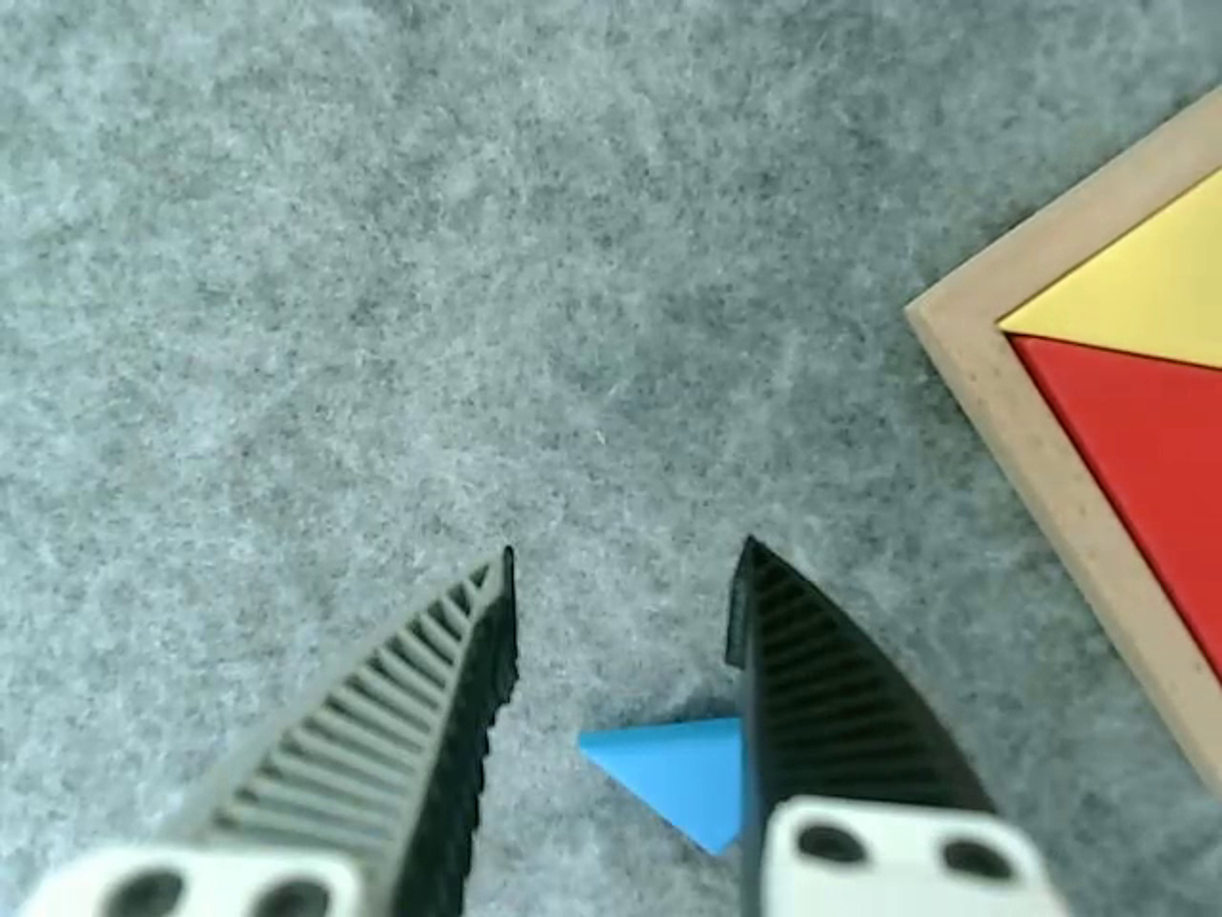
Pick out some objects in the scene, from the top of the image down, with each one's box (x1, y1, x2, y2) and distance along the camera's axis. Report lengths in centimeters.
wooden tangram puzzle tray: [909, 90, 1222, 787]; 15.0 cm
yellow triangle block: [1001, 172, 1222, 369]; 14.8 cm
red triangle block: [1010, 336, 1222, 676]; 15.2 cm
blue triangle block: [579, 718, 743, 854]; 16.1 cm

